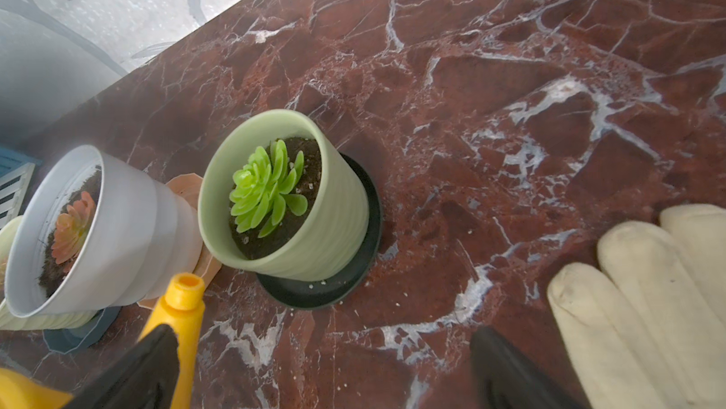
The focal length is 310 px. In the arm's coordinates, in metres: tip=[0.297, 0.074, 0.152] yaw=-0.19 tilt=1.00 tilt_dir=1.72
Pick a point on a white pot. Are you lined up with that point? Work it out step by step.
White pot: pixel (144, 241)
Where the gripper would land if lowered vertically: (421, 331)
Gap right in the picture ≈ -0.195 m
Gap up in the picture ≈ 0.059 m
Picture right, in the arm's axes = (cos(yaw), sin(yaw)) = (cos(-0.19), sin(-0.19)) = (0.982, -0.189)
Picture up, in the arm's axes = (-sin(yaw), cos(yaw)) = (0.189, 0.982)
Move = gap right × picture right + gap up × picture up = -0.195 × (0.982, -0.189) + 0.059 × (0.189, 0.982) = (-0.180, 0.095) m
Target = tip + move = (0.297, 0.074) + (-0.180, 0.095) = (0.117, 0.169) m
Distance to move = √((-0.180)² + 0.095²) = 0.204 m
Lined up (within 0.02 m)? 0.204 ≥ 0.02, so no
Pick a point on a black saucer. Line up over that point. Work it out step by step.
Black saucer: pixel (306, 295)
Where the gripper would land if lowered vertically: (421, 331)
Gap right in the picture ≈ -0.087 m
Gap up in the picture ≈ 0.024 m
Picture right, in the arm's axes = (cos(yaw), sin(yaw)) = (cos(-0.19), sin(-0.19)) = (0.982, -0.189)
Picture up, in the arm's axes = (-sin(yaw), cos(yaw)) = (0.189, 0.982)
Move = gap right × picture right + gap up × picture up = -0.087 × (0.982, -0.189) + 0.024 × (0.189, 0.982) = (-0.081, 0.040) m
Target = tip + move = (0.297, 0.074) + (-0.081, 0.040) = (0.216, 0.114) m
Distance to move = √((-0.081)² + 0.040²) = 0.090 m
Lined up to begin with (within 0.02 m)? 0.090 ≥ 0.02, so no
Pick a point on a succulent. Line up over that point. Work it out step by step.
Succulent: pixel (261, 194)
Where the gripper would land if lowered vertically: (421, 331)
Gap right in the picture ≈ -0.077 m
Gap up in the picture ≈ 0.078 m
Picture right, in the arm's axes = (cos(yaw), sin(yaw)) = (cos(-0.19), sin(-0.19)) = (0.982, -0.189)
Picture up, in the arm's axes = (-sin(yaw), cos(yaw)) = (0.189, 0.982)
Move = gap right × picture right + gap up × picture up = -0.077 × (0.982, -0.189) + 0.078 × (0.189, 0.982) = (-0.061, 0.091) m
Target = tip + move = (0.297, 0.074) + (-0.061, 0.091) = (0.236, 0.165) m
Distance to move = √((-0.061)² + 0.091²) = 0.110 m
Lined up to begin with (within 0.02 m)? 0.110 ≥ 0.02, so no
